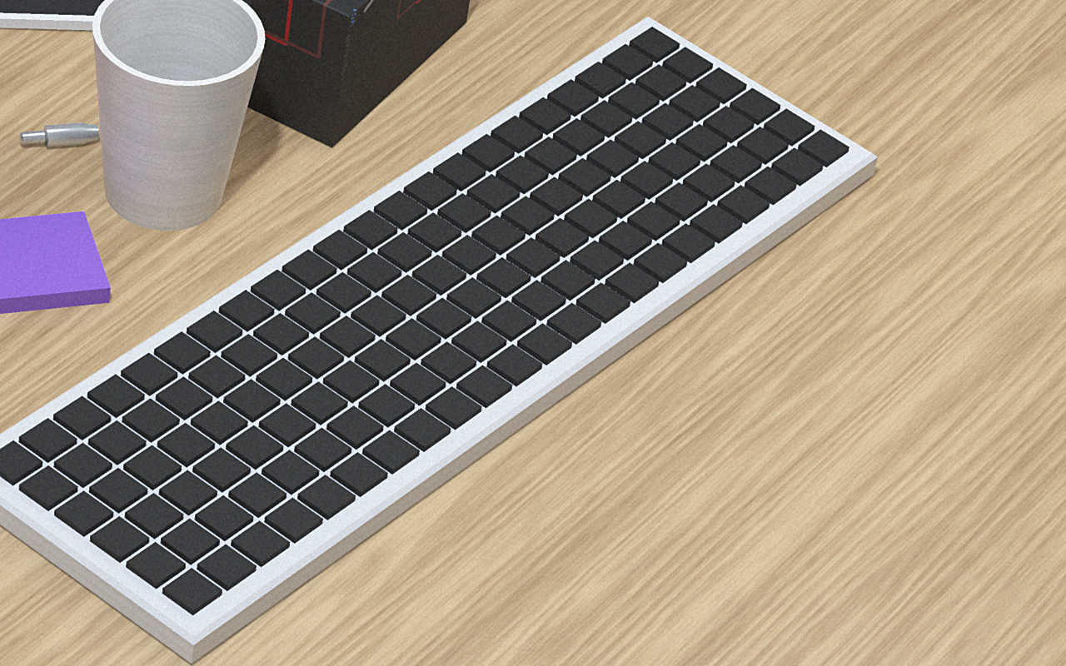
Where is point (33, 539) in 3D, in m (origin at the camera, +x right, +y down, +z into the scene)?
(-0.191, 0.079, 1.721)

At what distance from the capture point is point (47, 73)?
6.380ft

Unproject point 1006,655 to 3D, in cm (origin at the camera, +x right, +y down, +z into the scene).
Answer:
(18.4, 12.6, 175.3)

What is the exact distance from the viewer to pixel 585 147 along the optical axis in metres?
1.927

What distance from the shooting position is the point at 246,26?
73.10 inches

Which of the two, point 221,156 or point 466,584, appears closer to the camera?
point 466,584

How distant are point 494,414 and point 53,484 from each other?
0.183 m

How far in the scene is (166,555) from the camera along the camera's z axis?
1.710 m

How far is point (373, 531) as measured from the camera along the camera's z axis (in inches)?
69.07

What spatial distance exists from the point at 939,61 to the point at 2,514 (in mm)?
530

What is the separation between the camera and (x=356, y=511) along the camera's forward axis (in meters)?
1.746

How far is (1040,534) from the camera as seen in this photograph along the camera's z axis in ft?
5.929

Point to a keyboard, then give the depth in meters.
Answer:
(412, 335), 1.822 meters

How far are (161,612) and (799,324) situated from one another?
1.099ft

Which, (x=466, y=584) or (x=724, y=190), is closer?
(x=466, y=584)

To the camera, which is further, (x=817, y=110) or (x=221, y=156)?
(x=817, y=110)

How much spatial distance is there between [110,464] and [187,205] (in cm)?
16.4

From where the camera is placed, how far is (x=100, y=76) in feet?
6.024

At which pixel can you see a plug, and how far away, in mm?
(62, 135), 1902 mm
